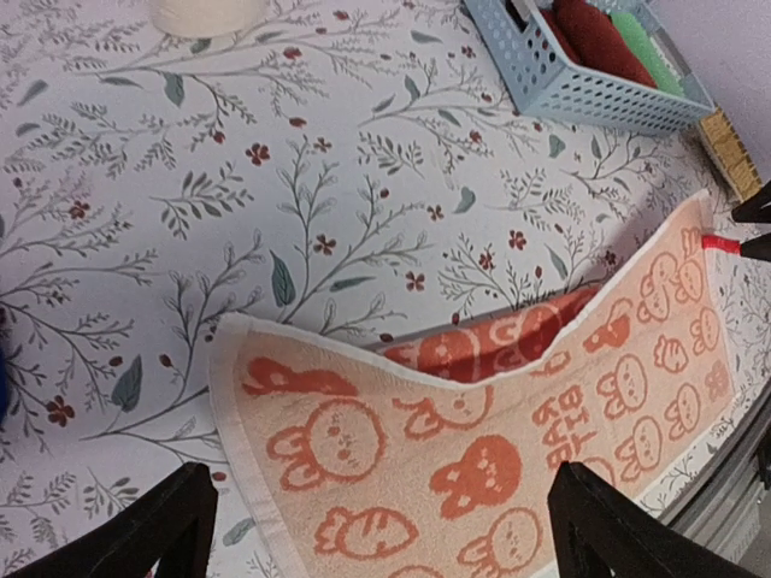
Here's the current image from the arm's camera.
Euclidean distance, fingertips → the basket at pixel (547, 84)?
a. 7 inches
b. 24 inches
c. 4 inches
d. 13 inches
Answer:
d. 13 inches
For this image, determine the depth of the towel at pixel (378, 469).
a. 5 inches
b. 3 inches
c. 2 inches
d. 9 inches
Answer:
d. 9 inches
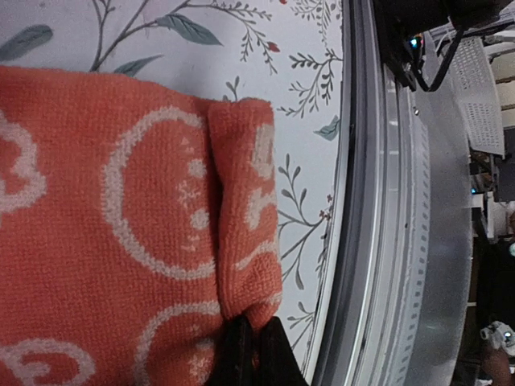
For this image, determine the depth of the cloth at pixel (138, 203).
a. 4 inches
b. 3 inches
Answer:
b. 3 inches
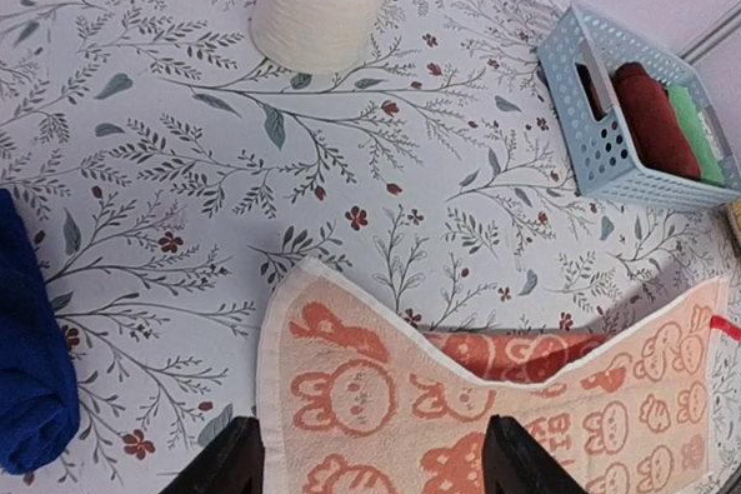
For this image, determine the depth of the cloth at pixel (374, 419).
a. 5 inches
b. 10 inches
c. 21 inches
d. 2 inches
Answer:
b. 10 inches
